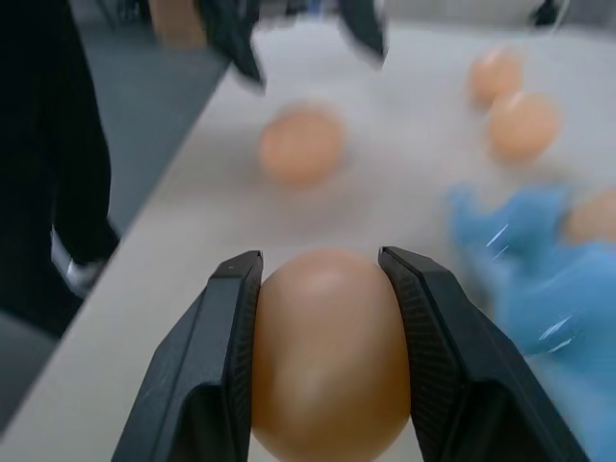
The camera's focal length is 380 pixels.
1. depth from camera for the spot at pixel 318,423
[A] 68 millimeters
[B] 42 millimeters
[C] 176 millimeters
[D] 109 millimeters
A
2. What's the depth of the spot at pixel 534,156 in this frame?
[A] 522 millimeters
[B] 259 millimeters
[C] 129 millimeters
B
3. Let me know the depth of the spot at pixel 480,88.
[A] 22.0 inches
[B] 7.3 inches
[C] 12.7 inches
C
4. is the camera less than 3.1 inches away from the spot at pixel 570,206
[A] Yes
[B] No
B
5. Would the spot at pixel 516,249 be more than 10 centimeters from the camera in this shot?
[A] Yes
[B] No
A
